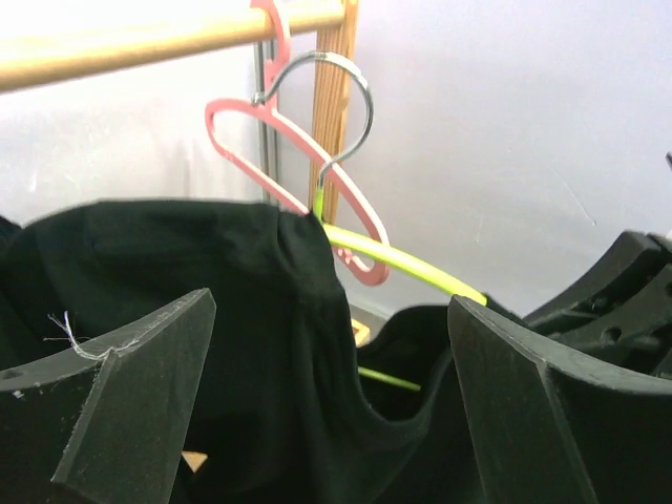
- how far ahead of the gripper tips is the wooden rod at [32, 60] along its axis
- Around 16.5 centimetres
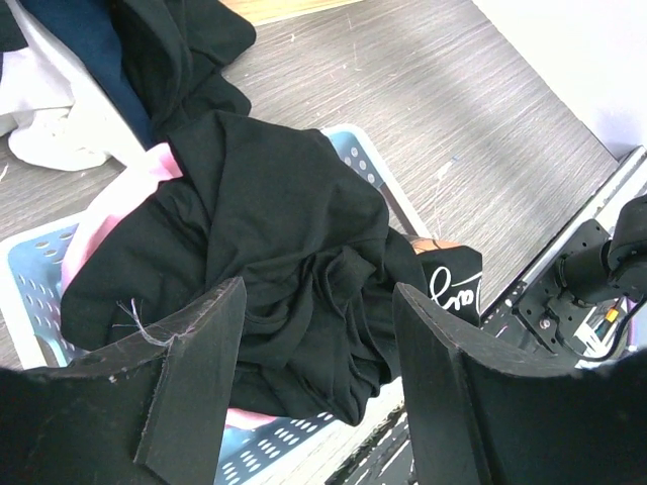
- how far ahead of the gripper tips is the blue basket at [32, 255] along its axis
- Around 7.8 centimetres
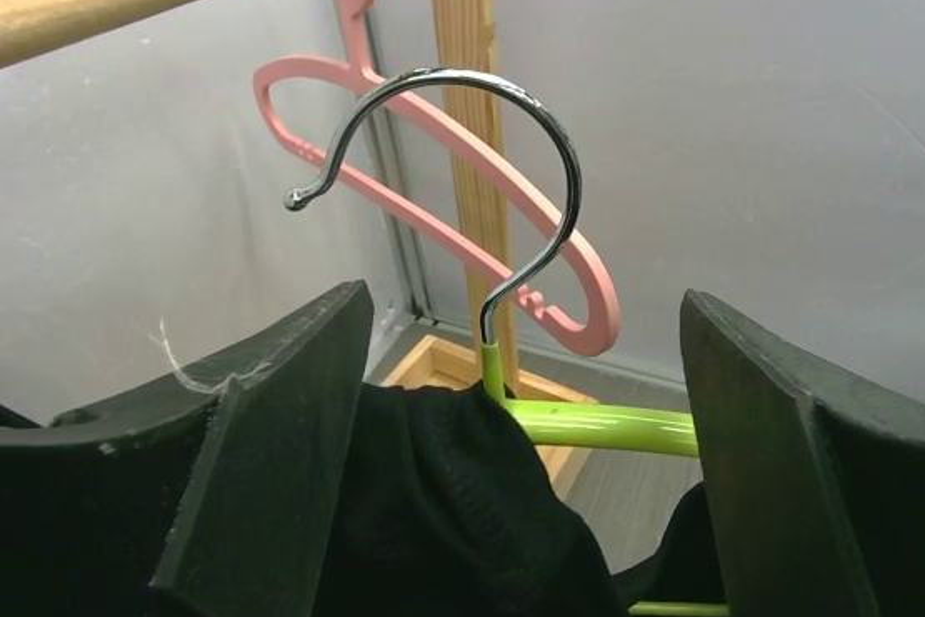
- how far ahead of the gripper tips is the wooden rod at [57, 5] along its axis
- Around 13.2 centimetres
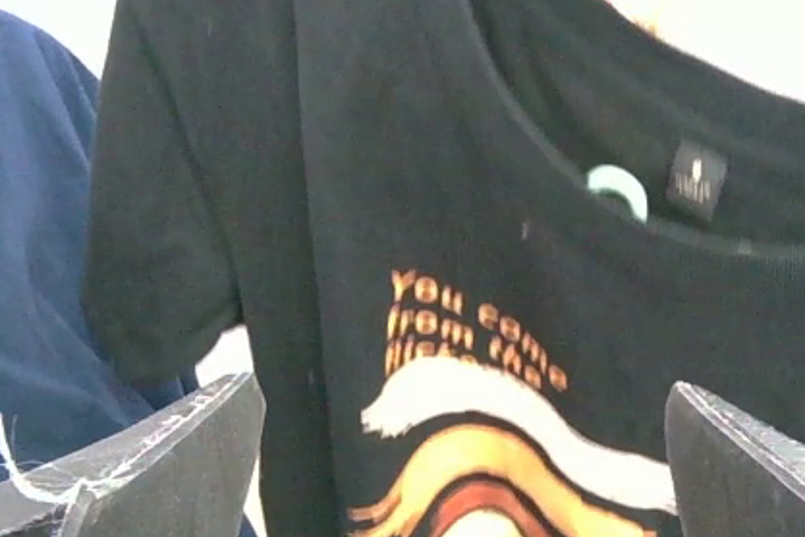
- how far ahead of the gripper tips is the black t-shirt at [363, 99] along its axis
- Around 12.5 centimetres
